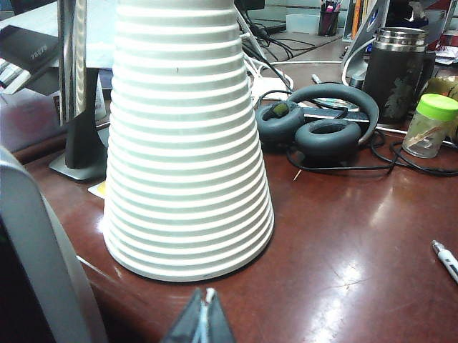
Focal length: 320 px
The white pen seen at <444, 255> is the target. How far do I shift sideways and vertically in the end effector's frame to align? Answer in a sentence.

Move the gripper 0.195 metres to the right and 0.127 metres down.

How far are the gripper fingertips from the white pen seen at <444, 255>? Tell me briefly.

Roughly 0.280 metres.

